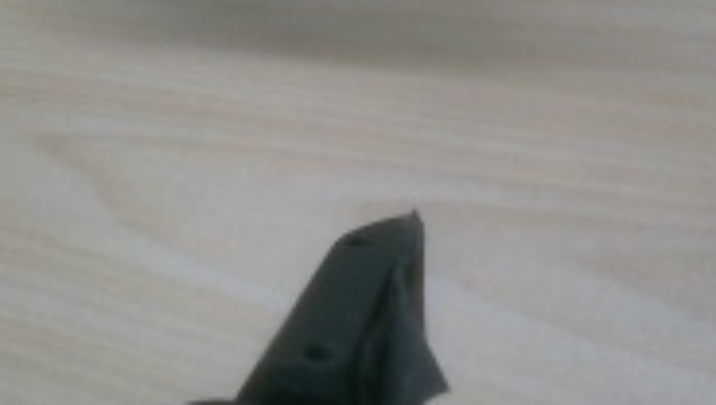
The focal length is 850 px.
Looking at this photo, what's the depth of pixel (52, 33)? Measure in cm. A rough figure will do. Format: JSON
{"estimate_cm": 23}
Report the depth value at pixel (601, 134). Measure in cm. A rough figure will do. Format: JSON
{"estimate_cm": 17}
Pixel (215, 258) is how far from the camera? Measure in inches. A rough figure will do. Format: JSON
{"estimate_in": 7}
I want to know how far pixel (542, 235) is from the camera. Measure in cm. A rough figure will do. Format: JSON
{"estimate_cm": 16}
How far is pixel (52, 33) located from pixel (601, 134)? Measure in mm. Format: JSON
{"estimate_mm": 145}
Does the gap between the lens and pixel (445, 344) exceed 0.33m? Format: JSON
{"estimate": false}
